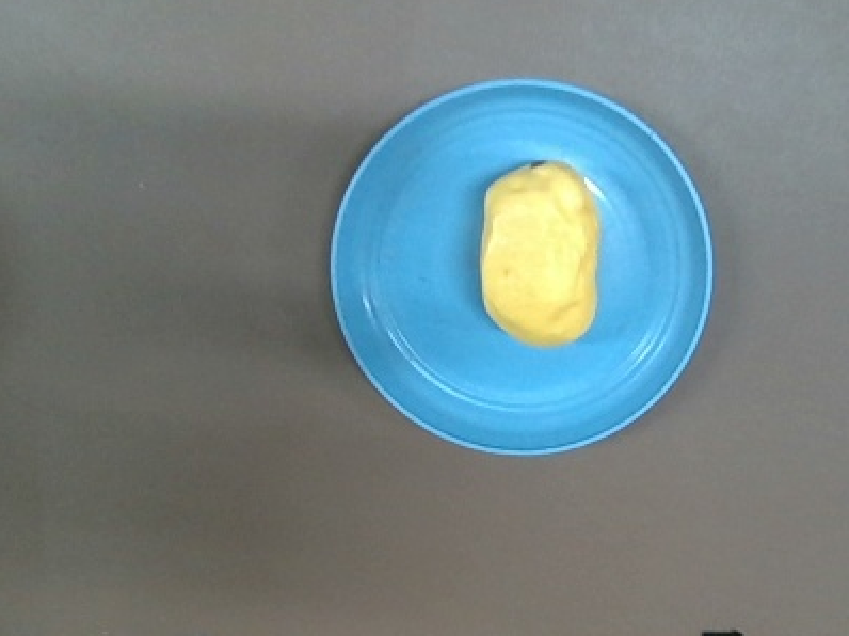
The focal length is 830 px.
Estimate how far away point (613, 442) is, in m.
0.471
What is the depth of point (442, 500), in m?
0.487
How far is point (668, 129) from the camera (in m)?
0.423
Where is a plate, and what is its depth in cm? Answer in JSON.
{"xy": [402, 293], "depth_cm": 44.6}
